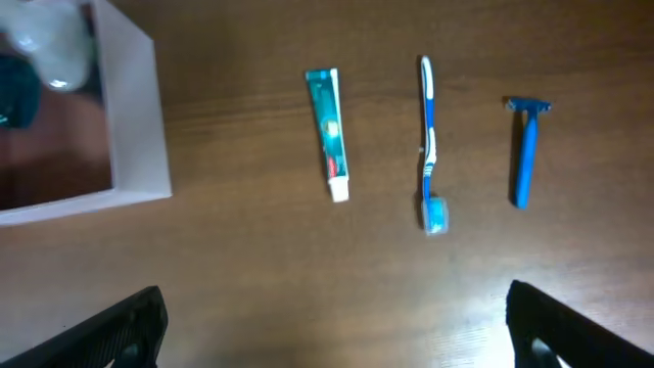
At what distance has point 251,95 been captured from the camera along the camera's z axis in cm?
38.0

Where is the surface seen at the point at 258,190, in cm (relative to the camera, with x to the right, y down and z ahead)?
(-7.3, 0.9, 36.9)

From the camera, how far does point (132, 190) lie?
300 mm

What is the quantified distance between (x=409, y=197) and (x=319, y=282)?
0.133 m

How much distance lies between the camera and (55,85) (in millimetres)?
291

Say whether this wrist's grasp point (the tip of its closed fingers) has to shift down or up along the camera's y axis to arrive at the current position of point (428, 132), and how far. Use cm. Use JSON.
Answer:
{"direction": "up", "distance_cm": 8.8}

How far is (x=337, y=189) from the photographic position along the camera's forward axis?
0.344 metres

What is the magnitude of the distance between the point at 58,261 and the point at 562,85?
1.963ft

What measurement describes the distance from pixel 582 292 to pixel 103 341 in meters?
0.419

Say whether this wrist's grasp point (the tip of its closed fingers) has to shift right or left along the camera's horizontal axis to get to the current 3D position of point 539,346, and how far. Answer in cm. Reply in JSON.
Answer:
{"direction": "right", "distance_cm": 5.3}

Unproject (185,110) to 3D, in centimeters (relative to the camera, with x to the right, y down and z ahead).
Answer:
(-16.1, -8.3, 38.4)

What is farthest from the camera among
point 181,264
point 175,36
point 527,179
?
point 175,36

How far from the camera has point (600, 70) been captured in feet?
1.164

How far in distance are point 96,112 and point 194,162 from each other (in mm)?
137

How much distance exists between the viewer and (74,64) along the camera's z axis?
28.5 cm

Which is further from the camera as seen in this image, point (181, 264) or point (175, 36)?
point (175, 36)

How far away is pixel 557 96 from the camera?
35.5cm

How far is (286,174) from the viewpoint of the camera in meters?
0.369

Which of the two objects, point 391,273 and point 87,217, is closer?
point 391,273

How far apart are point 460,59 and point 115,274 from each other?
456 millimetres

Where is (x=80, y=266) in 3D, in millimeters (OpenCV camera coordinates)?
(-280, 96, 377)

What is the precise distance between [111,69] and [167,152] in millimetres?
104

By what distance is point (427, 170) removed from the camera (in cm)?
34.8

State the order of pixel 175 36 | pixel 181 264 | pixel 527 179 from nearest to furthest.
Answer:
pixel 527 179 < pixel 181 264 < pixel 175 36

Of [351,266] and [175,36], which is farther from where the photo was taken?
[175,36]

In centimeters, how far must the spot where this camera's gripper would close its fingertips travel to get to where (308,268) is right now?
27.0

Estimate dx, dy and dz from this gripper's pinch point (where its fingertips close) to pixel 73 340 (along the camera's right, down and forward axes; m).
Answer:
(-0.049, -0.004, -0.031)
